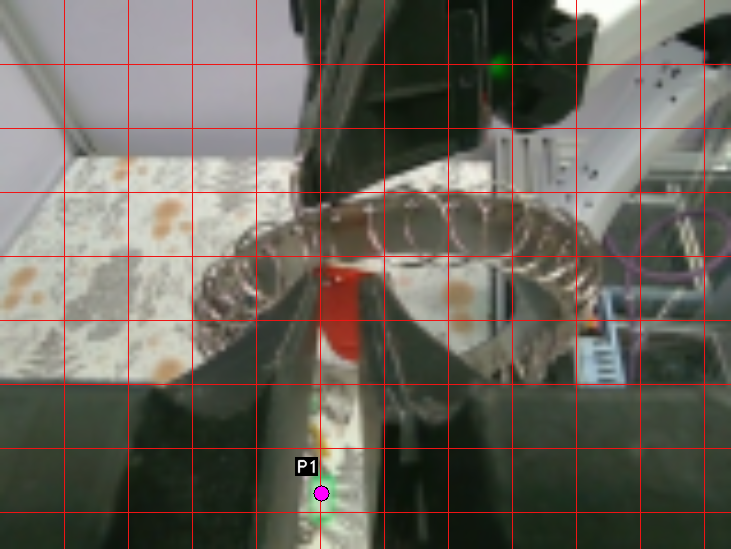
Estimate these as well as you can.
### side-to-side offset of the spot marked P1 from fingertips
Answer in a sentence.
For the fingers to line up with the spot marked P1, the hand should shift 0.9 in left.

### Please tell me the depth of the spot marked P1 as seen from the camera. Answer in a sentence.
The estimated depth of the spot marked P1 from the camera is 20.6 in.

